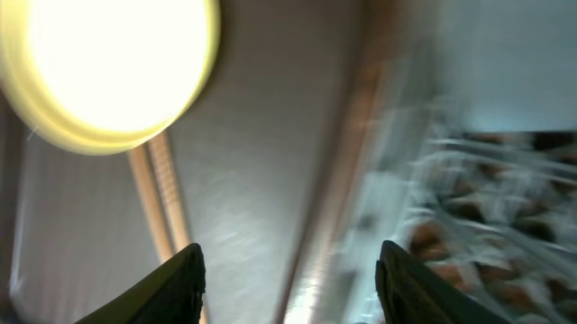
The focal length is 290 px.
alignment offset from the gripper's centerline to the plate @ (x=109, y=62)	156 millimeters left; 44 millimeters up
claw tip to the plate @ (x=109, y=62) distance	254 millimeters
